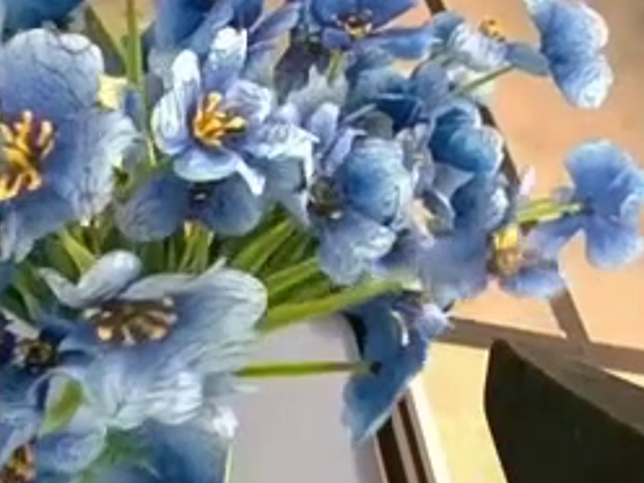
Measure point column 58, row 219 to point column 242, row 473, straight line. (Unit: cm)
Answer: Best guess: 32.3cm.
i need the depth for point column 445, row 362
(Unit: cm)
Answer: Maybe 179.3cm.
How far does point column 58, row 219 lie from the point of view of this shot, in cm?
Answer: About 15.5cm from the camera.
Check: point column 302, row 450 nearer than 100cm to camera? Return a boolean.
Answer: true
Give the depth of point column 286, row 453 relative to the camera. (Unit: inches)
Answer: 18.6in or so.
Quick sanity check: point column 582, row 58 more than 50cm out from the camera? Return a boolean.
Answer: false
